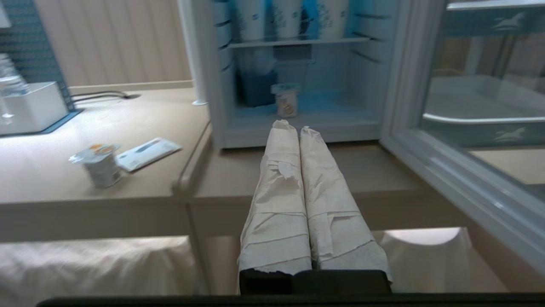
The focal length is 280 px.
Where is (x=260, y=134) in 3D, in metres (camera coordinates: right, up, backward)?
(-0.027, 0.042, -0.572)

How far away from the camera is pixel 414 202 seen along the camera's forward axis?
479 millimetres

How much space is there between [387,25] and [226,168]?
39.8 cm

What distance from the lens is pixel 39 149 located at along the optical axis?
2.138 feet

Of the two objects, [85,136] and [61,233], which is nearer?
[61,233]

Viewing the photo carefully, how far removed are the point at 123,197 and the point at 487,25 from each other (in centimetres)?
76.0

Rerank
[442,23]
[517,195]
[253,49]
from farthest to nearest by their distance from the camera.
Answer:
[253,49] > [442,23] > [517,195]

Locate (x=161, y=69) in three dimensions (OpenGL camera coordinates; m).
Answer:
(-0.424, 0.326, -1.050)

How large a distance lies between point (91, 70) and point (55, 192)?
29.23 inches

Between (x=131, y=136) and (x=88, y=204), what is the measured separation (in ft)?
0.86

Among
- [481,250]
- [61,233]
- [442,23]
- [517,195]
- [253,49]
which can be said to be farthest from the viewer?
[481,250]

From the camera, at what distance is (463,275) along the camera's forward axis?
734 mm

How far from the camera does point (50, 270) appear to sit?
74.9 cm

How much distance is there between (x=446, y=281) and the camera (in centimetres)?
69.7

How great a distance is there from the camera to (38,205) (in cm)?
47.5

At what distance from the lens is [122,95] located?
100.2 cm

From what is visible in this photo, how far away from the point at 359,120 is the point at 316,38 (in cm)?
19.8

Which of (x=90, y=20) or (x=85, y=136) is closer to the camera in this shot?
(x=85, y=136)

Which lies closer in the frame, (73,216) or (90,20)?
(73,216)

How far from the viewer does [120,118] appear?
0.81 meters

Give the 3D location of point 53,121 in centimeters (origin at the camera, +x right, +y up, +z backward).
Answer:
(-62.5, 9.5, -78.3)

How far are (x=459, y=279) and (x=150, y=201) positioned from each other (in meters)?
0.79

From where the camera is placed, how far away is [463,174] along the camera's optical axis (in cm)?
37.8
